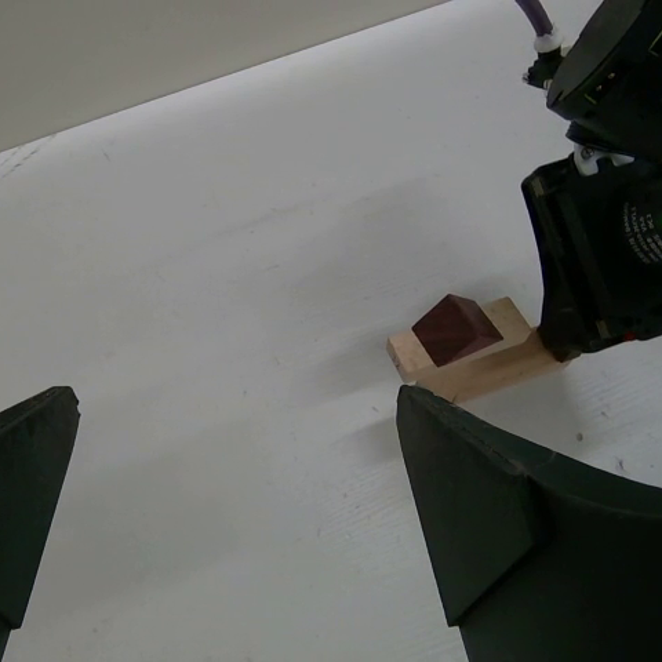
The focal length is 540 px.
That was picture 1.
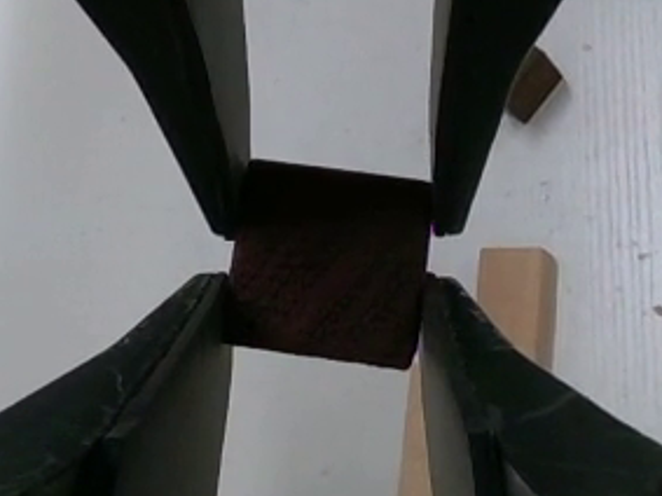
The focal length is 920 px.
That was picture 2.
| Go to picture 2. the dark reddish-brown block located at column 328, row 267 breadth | 29 mm |
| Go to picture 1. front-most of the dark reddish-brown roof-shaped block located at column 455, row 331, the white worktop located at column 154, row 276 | The dark reddish-brown roof-shaped block |
